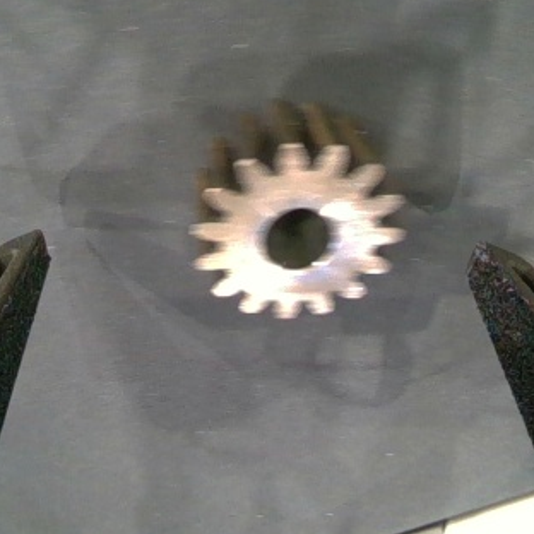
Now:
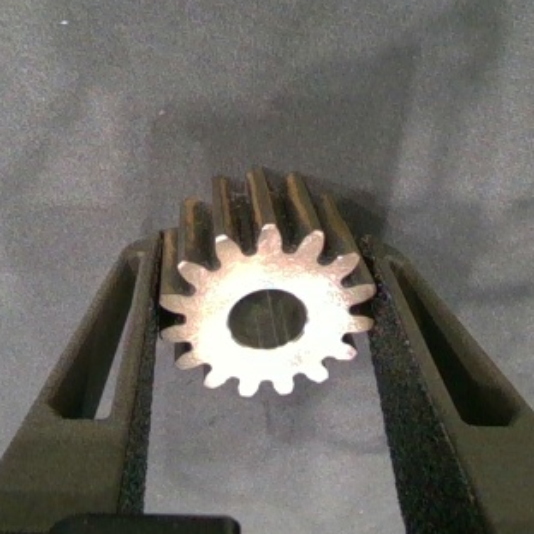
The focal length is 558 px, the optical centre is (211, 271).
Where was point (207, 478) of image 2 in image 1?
[228, 429]
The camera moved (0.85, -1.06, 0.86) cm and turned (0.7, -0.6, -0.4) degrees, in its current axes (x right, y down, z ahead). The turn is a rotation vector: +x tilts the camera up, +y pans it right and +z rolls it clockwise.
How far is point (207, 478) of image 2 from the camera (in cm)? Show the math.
Same point in image 1: (228, 429)
Lens distortion: small
With the camera's turn undone = (228, 429) rotated by (-0.7, 0.6, 0.4) degrees = (233, 437)
Disparity in y = 437 - 478 = -41 px
Pixels from centre = 437 - 271 = 166 px
Depth = (focal length * move down - pixels from centre * move ahead) / disparity = (558 * (-1.06) - 166 * 0.86) / (-41) = (-591.48 - 142.76) / (-41) = -734.24 / (-41) = 17.9 cm
